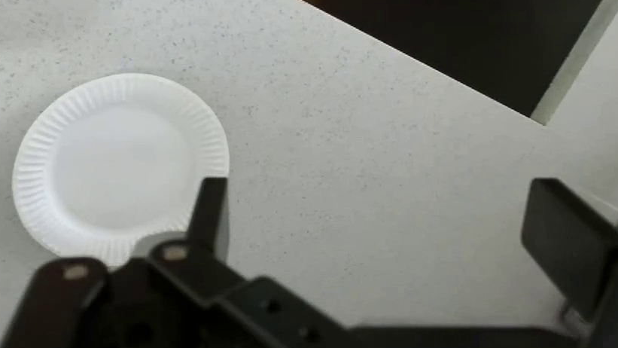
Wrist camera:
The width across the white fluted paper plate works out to 0.224 metres.
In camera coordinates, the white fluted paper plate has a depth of 0.583 metres.
